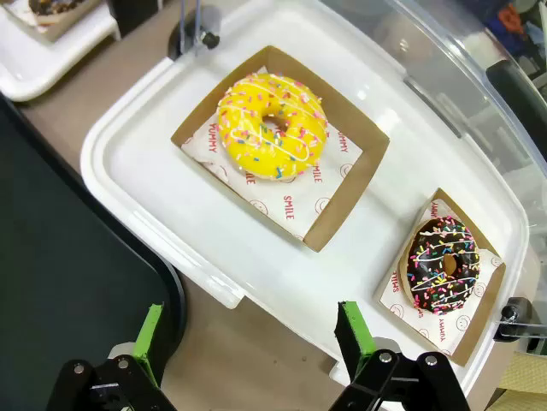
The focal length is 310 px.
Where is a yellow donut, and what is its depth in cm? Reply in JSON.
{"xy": [272, 154], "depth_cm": 22.1}
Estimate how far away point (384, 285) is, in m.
0.25
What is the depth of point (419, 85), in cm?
29.0
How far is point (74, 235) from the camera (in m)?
0.22
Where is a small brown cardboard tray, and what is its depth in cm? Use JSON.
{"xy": [344, 116], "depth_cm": 26.0}
